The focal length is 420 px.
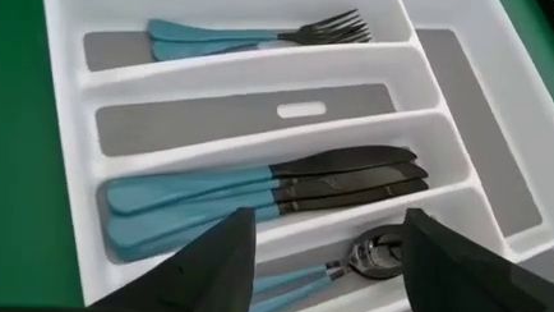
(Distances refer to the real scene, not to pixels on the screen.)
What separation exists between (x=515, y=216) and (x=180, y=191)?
11.31 inches

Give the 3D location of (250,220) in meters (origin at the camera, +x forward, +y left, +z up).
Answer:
(0.096, 0.006, -0.015)

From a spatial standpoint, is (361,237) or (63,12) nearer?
(63,12)

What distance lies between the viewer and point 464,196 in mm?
303

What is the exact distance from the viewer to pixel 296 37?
334 millimetres

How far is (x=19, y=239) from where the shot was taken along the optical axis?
221 mm

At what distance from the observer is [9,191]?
0.746 feet

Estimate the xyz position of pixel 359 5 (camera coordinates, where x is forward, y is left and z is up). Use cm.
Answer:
(34.7, -7.0, 12.7)

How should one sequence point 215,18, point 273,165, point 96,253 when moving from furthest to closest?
point 215,18 > point 273,165 > point 96,253

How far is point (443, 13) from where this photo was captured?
0.396 m

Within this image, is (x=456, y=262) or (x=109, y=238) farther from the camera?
(x=109, y=238)

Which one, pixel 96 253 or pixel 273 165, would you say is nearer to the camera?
pixel 96 253

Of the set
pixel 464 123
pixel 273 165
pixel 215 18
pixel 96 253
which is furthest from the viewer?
pixel 464 123

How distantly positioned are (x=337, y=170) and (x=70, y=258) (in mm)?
176

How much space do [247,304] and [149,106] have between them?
202 mm

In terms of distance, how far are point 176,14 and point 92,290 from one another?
0.191 m

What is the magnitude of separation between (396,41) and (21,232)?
0.987 feet

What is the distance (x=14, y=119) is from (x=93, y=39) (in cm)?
7.1

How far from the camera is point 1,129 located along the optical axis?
0.237 m

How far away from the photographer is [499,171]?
1.208 feet

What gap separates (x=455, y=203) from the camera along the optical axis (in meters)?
0.310

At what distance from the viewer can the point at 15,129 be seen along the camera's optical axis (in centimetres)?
24.0

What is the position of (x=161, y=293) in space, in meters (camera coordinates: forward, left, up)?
(0.062, 0.017, -0.021)
